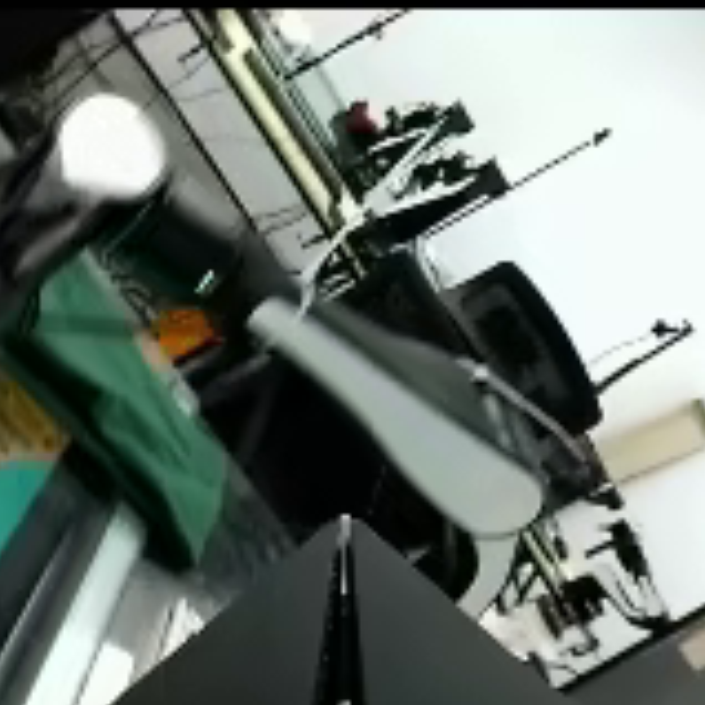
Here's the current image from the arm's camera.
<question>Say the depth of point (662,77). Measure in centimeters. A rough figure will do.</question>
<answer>Looks like 529 centimeters.</answer>
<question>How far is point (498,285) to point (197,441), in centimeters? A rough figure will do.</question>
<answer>I'd say 85 centimeters.</answer>
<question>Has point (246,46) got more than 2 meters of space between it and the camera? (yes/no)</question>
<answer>yes</answer>
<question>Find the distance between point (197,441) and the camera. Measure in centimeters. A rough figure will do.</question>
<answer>Depth: 115 centimeters.</answer>
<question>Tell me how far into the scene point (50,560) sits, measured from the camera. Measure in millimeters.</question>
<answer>Somewhere near 851 millimeters.</answer>
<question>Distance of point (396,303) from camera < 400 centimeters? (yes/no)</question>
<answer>yes</answer>
